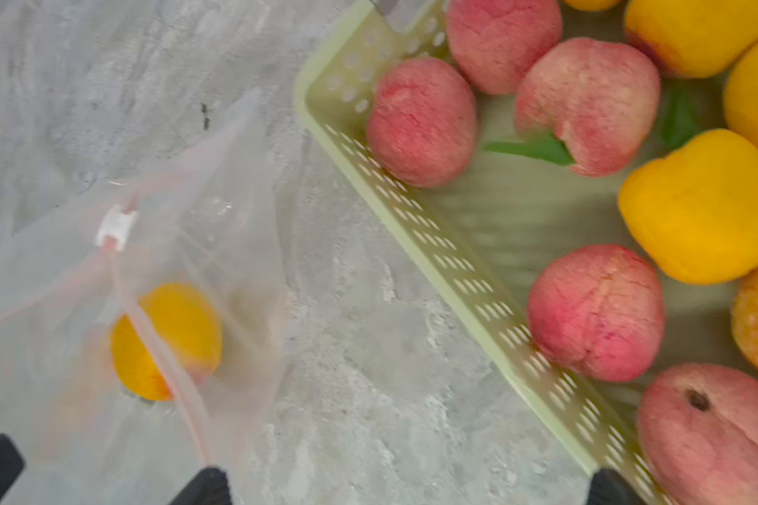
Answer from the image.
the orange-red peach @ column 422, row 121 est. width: 6 cm
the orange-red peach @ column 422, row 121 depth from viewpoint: 28 cm
